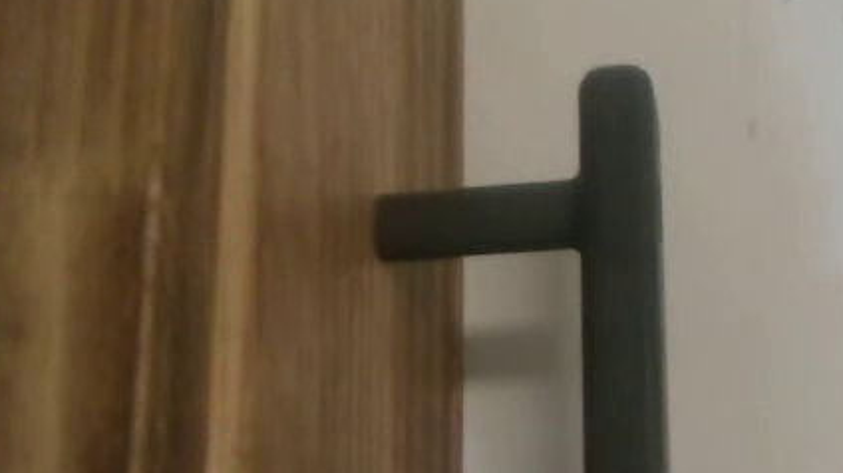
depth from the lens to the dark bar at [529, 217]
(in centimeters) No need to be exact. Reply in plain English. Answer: The distance between the lens and the dark bar at [529, 217] is 23 cm.
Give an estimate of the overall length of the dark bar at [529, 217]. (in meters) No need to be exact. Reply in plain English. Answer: The real-world length of the dark bar at [529, 217] comes to approximately 0.04 m.
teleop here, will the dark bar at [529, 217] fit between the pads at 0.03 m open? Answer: yep
